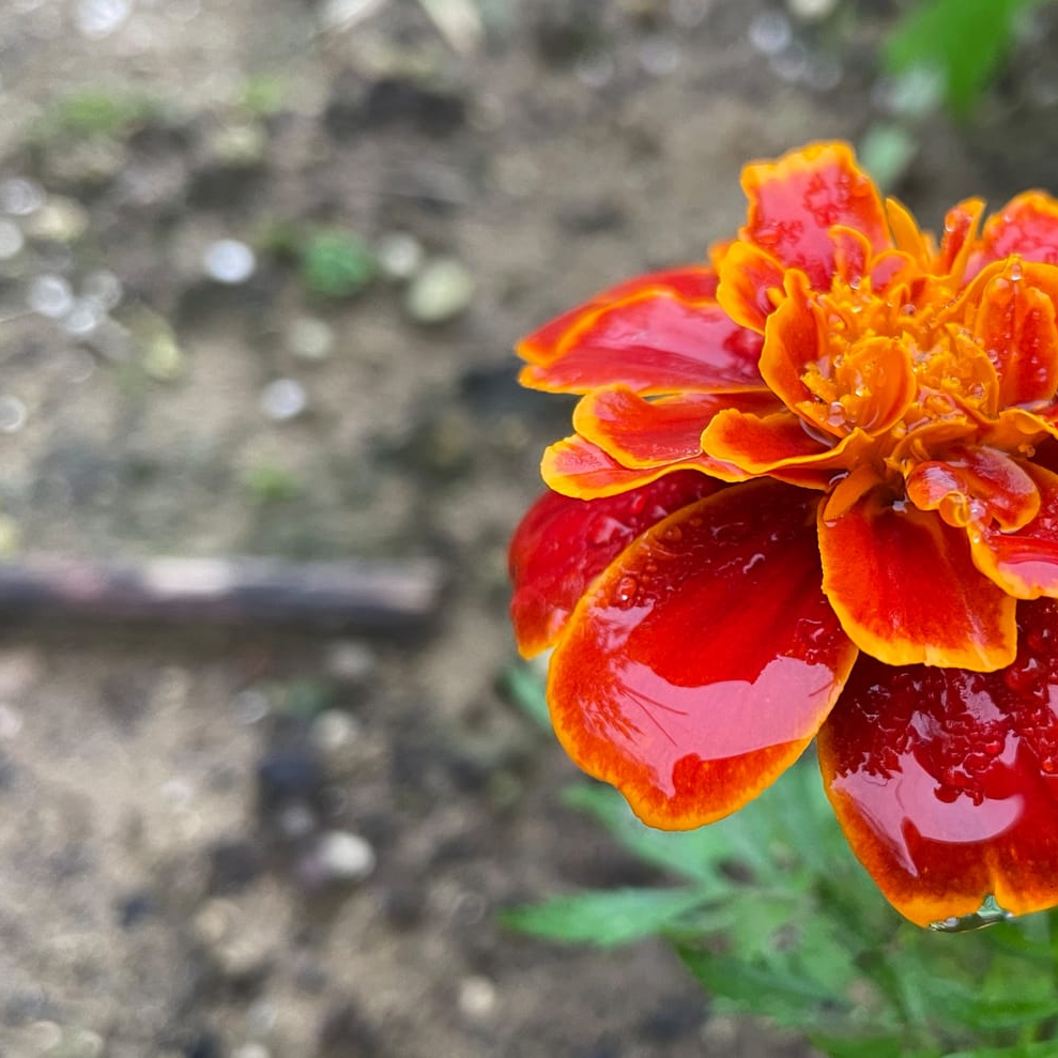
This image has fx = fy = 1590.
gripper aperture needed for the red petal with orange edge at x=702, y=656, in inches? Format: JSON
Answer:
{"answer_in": 0.6}
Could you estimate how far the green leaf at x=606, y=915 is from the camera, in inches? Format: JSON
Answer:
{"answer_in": 5.0}
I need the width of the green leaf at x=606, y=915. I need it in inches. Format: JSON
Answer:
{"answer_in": 0.2}
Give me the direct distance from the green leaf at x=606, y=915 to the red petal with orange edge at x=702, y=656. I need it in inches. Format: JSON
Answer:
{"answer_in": 1.9}
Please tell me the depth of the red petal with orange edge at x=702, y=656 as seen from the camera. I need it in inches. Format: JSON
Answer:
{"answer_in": 3.5}
